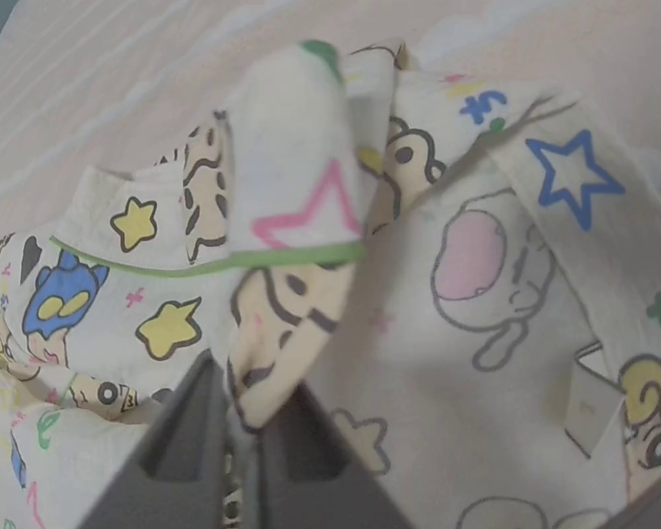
more distant of the point at [10, 145] / the point at [464, 244]: the point at [10, 145]
camera depth of the point at [535, 114]: 0.087m
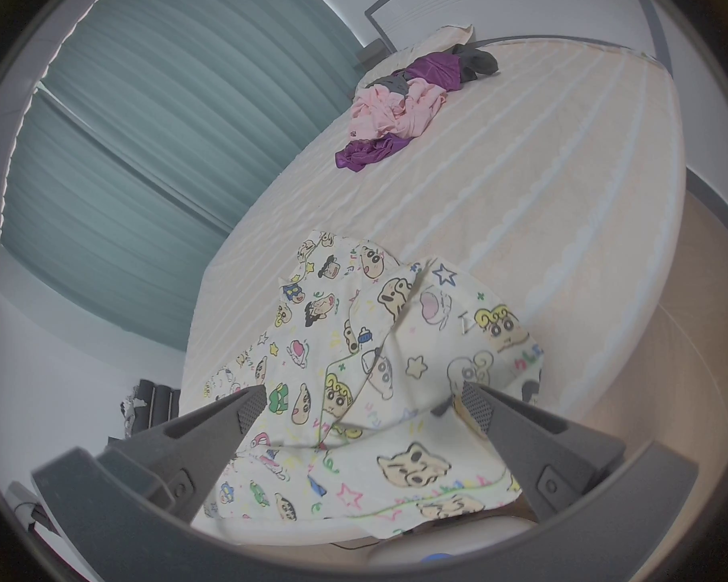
more distant of the point at [473, 162] / the point at [275, 274]: the point at [275, 274]
camera depth of the point at [428, 261]: 0.209m
